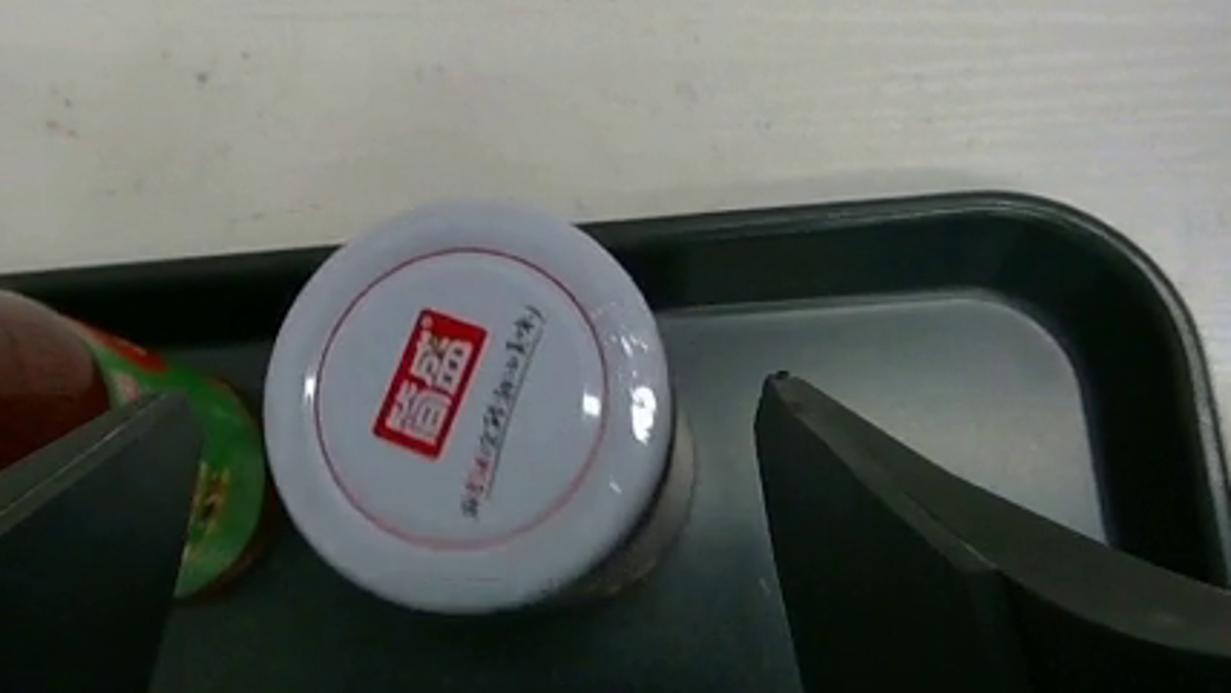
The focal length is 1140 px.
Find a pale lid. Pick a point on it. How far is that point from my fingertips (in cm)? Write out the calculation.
Where the fingertips would meet: pixel (473, 412), depth ≈ 14.9 cm
Pale lid: pixel (464, 392), depth ≈ 16.6 cm
Ahead = object depth − fingertip depth = 16.6 − 14.9 = 1.7 cm
Right of the fingertips ≈ -0.2 cm
Down from the fingertips ≈ -0.1 cm
Distance = √(ahead² + right² + down²) = √(1.7² + (-0.2)² + (-0.1)²) = 1.7 cm
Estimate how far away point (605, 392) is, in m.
0.163
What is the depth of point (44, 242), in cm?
29.7
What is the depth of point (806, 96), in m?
0.269
